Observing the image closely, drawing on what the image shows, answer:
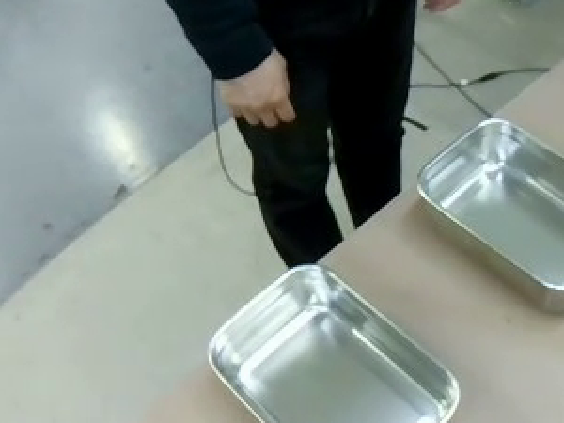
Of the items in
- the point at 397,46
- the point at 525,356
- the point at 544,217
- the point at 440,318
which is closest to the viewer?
the point at 525,356

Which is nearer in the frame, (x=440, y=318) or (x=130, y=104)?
(x=440, y=318)

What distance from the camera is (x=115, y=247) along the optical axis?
186.1 cm

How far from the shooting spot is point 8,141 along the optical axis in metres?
2.25

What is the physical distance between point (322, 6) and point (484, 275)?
0.45m

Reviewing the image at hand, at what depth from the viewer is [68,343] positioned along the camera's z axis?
169.8cm

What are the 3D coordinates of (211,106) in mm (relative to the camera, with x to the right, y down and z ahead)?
(-227, -333, 2143)

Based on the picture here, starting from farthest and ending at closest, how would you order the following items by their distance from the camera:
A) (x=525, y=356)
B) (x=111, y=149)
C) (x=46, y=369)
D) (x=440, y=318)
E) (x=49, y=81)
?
1. (x=49, y=81)
2. (x=111, y=149)
3. (x=46, y=369)
4. (x=440, y=318)
5. (x=525, y=356)

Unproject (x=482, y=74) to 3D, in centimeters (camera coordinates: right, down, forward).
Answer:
(60.2, -43.1, 200.9)

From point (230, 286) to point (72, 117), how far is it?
3.116ft

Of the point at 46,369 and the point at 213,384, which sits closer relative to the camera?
the point at 213,384

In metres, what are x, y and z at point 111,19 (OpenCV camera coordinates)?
(-0.683, -0.759, 2.585)

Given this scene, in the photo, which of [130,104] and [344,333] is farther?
[130,104]

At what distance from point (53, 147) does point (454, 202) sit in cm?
180.2

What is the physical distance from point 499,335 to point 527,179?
17.3cm

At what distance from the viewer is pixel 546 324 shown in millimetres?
552

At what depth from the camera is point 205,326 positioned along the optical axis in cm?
165.2

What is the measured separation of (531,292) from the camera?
0.55 m

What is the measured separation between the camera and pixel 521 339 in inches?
21.53

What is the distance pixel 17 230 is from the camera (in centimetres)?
197.8

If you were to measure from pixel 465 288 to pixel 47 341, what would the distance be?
1395mm

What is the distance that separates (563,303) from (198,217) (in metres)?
1.42

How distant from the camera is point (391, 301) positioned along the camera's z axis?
59.6 centimetres
